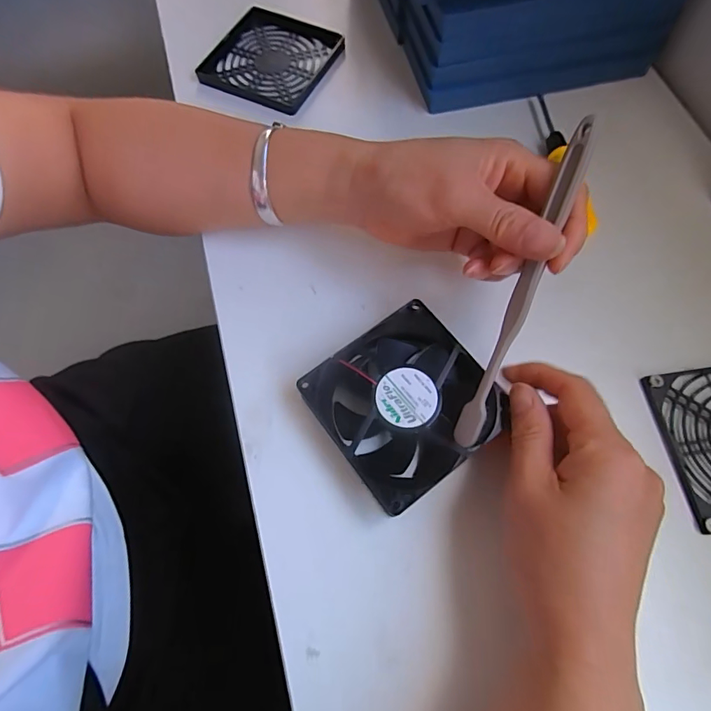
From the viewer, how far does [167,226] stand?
30.9 centimetres

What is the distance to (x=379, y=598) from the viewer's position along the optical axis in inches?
9.22

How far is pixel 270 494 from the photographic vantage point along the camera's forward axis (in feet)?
0.85

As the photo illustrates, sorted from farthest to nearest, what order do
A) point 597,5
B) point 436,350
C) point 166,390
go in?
point 166,390, point 597,5, point 436,350

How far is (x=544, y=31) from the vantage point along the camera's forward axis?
12.55 inches

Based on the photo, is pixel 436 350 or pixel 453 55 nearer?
pixel 436 350

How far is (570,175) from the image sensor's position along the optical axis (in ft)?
0.69

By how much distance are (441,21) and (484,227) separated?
0.18m

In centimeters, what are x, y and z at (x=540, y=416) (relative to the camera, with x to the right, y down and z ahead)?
(9.4, 3.1, 22.3)

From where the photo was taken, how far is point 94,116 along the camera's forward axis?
28.3cm

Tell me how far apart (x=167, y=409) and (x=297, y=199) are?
321 millimetres

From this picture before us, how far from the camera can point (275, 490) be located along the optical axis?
0.849 feet

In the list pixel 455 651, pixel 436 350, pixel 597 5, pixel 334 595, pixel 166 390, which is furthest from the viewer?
pixel 166 390

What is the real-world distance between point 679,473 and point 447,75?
1.047ft

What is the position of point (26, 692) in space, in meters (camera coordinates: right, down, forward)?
(-0.150, 0.153, 0.200)

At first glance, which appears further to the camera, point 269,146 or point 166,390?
point 166,390

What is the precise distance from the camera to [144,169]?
0.28 metres

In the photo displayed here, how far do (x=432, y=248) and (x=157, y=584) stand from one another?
0.40 m

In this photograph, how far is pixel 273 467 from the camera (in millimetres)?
262

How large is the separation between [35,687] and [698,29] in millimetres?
631

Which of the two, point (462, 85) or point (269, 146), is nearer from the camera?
point (269, 146)

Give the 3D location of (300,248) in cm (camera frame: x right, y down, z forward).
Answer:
(-3.9, -7.6, 31.2)

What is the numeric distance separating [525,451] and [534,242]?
101 millimetres
